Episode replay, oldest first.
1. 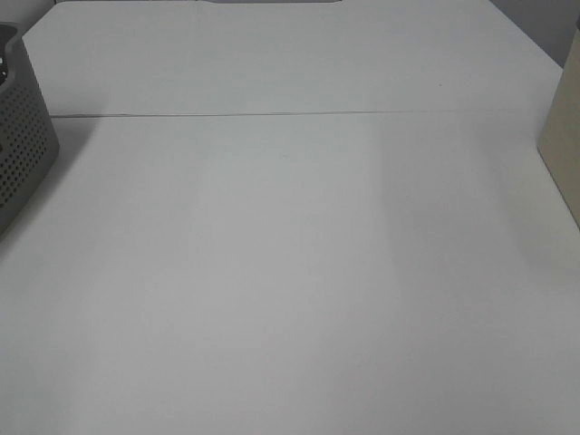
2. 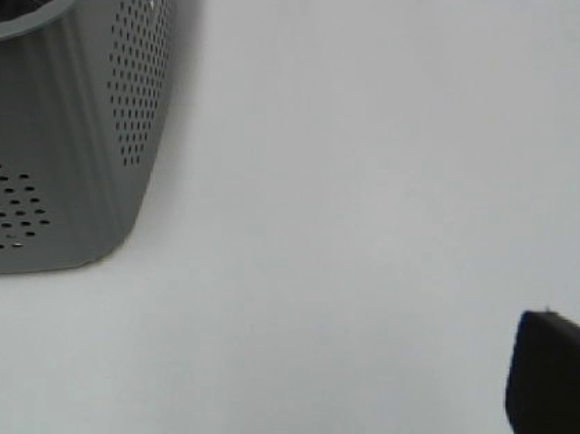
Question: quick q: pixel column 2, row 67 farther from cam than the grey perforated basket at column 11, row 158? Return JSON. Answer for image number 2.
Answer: {"value": false}

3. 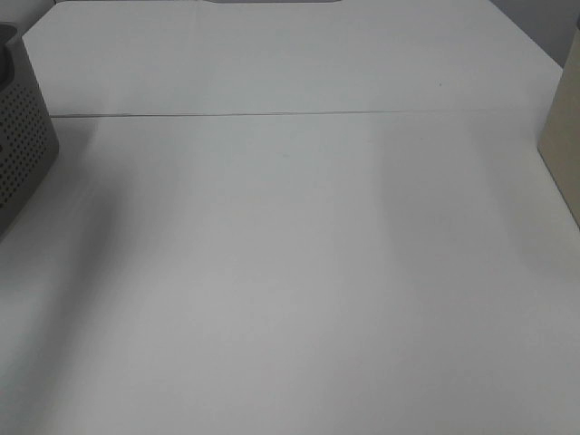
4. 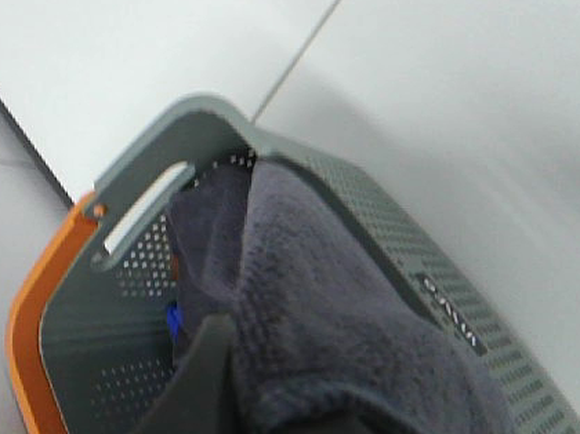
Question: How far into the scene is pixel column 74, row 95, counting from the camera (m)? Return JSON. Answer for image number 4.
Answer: {"value_m": 0.750}

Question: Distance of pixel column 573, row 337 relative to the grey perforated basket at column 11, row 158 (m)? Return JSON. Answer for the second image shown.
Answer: {"value_m": 0.283}

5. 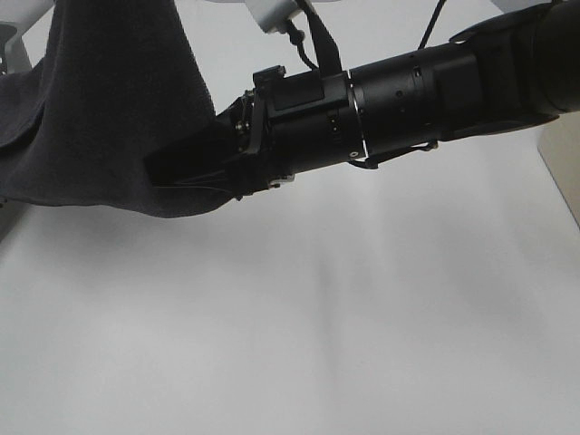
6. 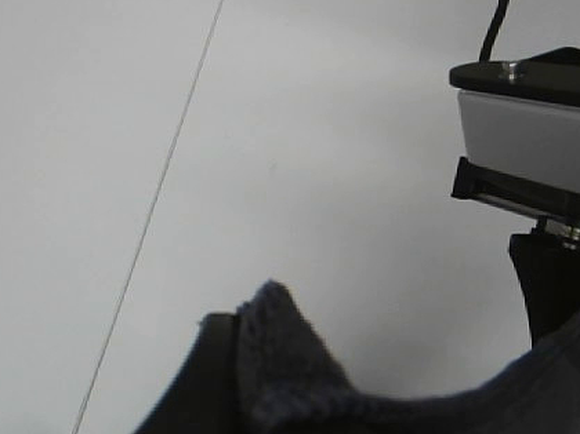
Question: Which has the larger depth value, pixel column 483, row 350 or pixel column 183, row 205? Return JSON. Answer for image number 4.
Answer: {"value": "pixel column 183, row 205"}

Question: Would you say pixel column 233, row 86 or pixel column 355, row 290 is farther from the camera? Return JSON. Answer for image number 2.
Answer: {"value": "pixel column 233, row 86"}

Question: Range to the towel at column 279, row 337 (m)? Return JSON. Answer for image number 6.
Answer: {"value_m": 0.106}

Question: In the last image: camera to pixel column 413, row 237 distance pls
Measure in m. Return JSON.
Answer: {"value_m": 0.564}

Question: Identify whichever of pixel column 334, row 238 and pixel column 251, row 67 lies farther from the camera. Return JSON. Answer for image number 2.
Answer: {"value": "pixel column 251, row 67"}

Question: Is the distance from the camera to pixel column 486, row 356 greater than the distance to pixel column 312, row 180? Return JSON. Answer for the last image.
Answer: {"value": false}

